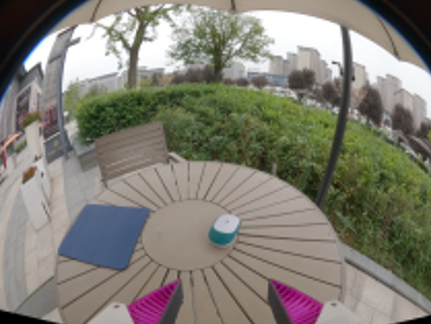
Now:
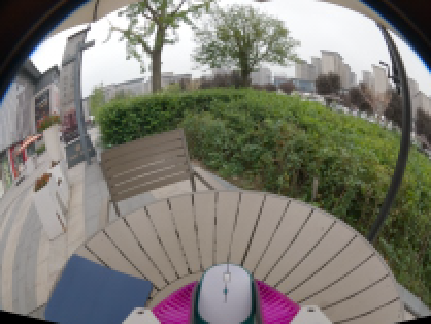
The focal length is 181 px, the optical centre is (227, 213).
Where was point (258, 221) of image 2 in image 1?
[216, 179]
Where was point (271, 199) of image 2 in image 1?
[226, 166]
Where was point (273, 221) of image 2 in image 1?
[226, 177]
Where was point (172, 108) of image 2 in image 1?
[146, 103]
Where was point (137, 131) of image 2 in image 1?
[113, 125]
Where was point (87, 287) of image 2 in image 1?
[101, 220]
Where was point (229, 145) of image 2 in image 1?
[199, 137]
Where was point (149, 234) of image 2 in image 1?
[144, 187]
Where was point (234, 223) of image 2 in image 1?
[200, 179]
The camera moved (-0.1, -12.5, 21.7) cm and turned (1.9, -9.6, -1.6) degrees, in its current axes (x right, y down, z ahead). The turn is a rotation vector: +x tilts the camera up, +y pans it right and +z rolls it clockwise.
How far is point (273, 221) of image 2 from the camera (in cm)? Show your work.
Same point in image 1: (226, 177)
Lens distortion: small
Corrected for the turn = (226, 177) rotated by (-1.9, 9.6, 1.6) degrees = (257, 183)
Shift in y = 183 - 221 = -38 px
Pixels from centre = 183 - 213 = -30 px
Depth = (focal length × move down - pixels from centre × move ahead) / shift = (181 × (-12.5) - (-30) × 21.7) / (-38) = (-2262.5 - (-651)) / (-38) = -1611.5 / (-38) = 42.4 cm
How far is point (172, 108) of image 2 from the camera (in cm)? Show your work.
Same point in image 1: (146, 103)
Lens distortion: too large to triangulate
Depth by eye ≈ 279.0 cm
